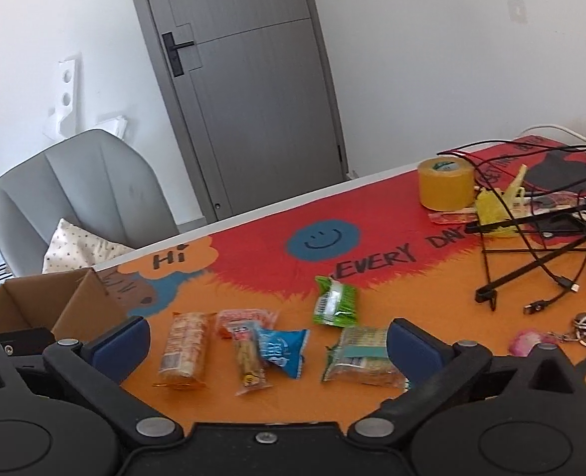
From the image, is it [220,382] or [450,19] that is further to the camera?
[450,19]

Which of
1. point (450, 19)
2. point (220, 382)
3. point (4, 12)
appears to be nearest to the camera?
point (220, 382)

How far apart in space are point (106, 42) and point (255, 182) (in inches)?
44.17

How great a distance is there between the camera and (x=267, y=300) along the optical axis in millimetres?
400

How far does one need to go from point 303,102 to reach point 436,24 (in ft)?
3.635

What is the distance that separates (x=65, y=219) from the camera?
859 mm

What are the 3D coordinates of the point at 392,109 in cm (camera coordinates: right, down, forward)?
(39.6, -50.0, 137.4)

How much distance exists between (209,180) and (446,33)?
1.461m

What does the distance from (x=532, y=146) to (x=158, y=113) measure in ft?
5.566

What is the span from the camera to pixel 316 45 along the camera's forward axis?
1.787 meters

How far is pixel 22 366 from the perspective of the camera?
6.9 centimetres

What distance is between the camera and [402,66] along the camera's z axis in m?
1.158

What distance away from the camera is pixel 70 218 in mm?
870

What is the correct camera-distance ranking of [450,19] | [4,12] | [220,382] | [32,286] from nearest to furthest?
1. [220,382]
2. [32,286]
3. [450,19]
4. [4,12]

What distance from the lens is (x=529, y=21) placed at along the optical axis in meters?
0.561

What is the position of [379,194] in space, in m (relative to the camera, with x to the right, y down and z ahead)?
(0.131, -0.066, 0.553)

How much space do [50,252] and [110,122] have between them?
43.46 inches

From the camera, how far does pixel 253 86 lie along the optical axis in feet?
5.957

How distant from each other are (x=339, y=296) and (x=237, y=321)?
97mm

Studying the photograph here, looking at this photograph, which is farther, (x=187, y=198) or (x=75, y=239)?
(x=187, y=198)

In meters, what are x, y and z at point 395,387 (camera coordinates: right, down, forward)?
(0.084, 0.120, 0.276)

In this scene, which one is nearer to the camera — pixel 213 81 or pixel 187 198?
pixel 213 81

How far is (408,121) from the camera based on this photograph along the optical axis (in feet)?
4.188
